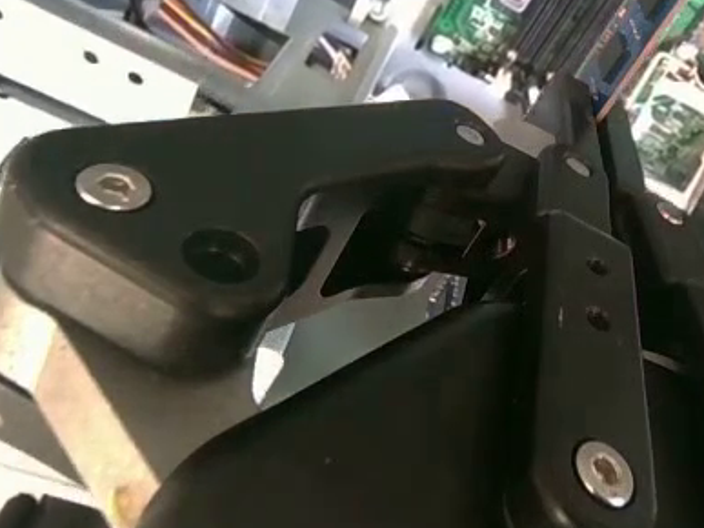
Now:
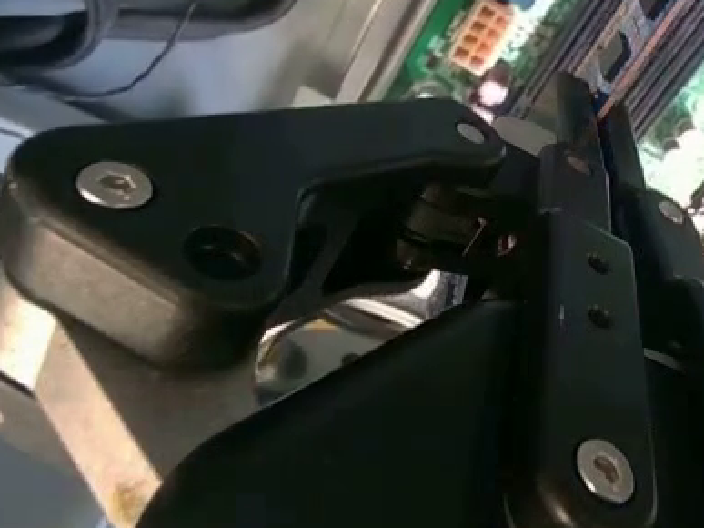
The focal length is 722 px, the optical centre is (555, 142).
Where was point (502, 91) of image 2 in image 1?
out of view
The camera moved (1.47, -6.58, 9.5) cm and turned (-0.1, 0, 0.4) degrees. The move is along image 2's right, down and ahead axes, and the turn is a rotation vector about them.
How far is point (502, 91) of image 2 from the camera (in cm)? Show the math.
In image 1: out of view, so can't triangulate
Depth by eye ≈ 18.7 cm
